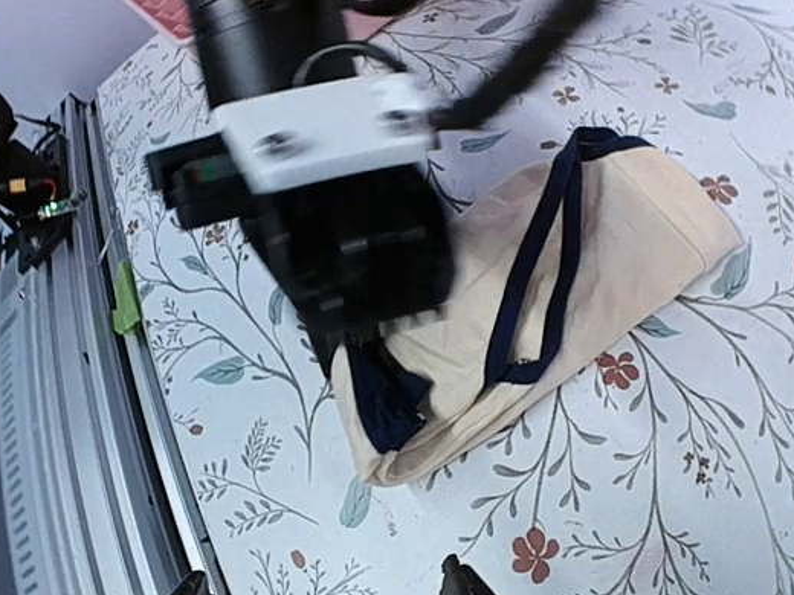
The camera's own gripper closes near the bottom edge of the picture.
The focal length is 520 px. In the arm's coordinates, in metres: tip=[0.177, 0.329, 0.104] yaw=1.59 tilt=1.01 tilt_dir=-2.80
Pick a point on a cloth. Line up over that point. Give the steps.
Cloth: pixel (646, 221)
Going straight down, the gripper lands at: (450, 581)
Offset right in the picture ≈ 0.104 m
Offset up in the picture ≈ 0.125 m
Picture right, in the arm's axes = (cos(yaw), sin(yaw)) = (cos(1.59), sin(1.59)) = (-0.019, 1.000)
Picture up, in the arm's axes = (-sin(yaw), cos(yaw)) = (-1.000, -0.019)
Move = offset right * picture right + offset up * picture up = 0.104 * (-0.019, 1.000) + 0.125 * (-1.000, -0.019) = (-0.127, 0.102) m
Target = tip + move = (0.177, 0.329) + (-0.127, 0.102) = (0.050, 0.431) m
Length of the move = sqrt((-0.127)^2 + 0.102^2) = 0.163 m
Lined up already (within 0.02 m)? 0.163 >= 0.02, so no
